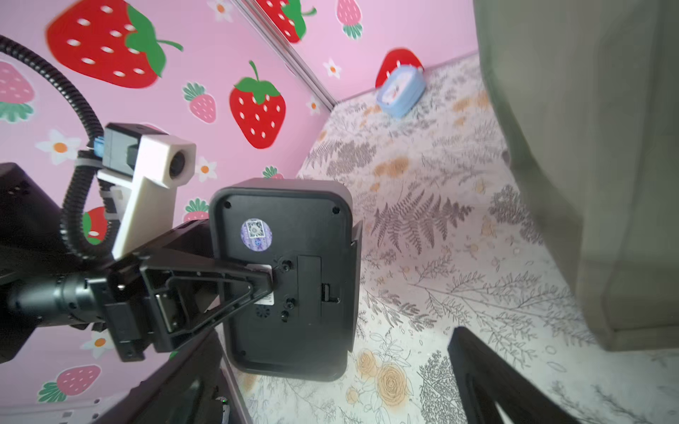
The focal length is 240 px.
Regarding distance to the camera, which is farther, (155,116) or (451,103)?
(155,116)

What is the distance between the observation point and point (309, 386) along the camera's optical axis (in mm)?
345

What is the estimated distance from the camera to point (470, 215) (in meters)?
0.31

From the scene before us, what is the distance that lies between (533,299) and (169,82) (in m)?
0.77

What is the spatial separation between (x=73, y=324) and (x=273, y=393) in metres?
0.31

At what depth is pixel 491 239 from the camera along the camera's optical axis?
276mm

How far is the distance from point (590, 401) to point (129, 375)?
84.5cm

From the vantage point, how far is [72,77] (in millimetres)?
477

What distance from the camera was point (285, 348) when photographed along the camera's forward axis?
15.8cm

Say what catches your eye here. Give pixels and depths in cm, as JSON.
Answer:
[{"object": "black alarm clock", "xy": [305, 228], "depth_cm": 13.9}]

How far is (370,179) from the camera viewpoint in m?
0.48

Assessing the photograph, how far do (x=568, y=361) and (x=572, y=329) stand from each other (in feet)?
0.08

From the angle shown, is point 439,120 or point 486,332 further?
point 439,120

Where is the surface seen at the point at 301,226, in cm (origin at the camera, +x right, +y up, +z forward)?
(-2.0, -1.0, 13.9)

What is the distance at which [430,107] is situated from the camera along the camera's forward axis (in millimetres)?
464

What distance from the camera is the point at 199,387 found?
0.274 ft

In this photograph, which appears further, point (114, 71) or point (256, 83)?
point (256, 83)

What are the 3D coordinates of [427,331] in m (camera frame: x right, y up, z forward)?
(0.106, -0.134, 0.275)
